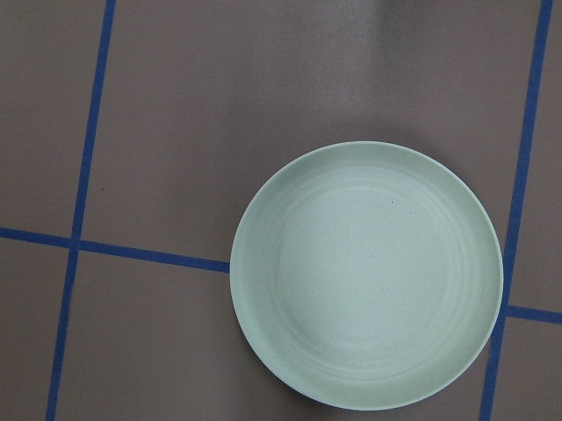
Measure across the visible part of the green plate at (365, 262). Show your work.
True size ~ 23.3 cm
Edge pixels: (230, 275), (501, 275)
Size in the image = 501 - 230 = 271 px
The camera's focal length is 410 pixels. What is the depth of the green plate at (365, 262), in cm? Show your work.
Distance = focal length * true size / size in the image = 410 * 23.3 / 271 = 35.3 cm
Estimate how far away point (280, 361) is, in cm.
36.2
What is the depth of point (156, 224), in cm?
39.4
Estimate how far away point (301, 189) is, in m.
0.367
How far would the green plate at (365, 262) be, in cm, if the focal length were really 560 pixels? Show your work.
Distance = focal length * true size / size in the image = 560 * 23.3 / 271 = 48.1 cm
